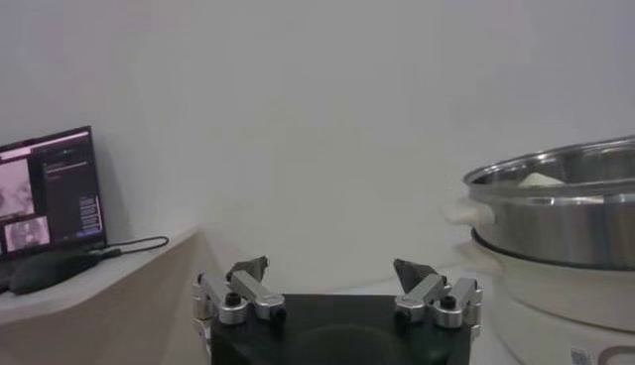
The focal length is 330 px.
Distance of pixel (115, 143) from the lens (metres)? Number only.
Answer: 0.702
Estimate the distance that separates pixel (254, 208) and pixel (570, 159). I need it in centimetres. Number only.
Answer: 55.6
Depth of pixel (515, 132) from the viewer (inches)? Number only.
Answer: 25.3
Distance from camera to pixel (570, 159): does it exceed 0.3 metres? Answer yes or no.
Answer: Yes.
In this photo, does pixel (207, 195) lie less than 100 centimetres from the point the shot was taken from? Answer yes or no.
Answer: Yes.
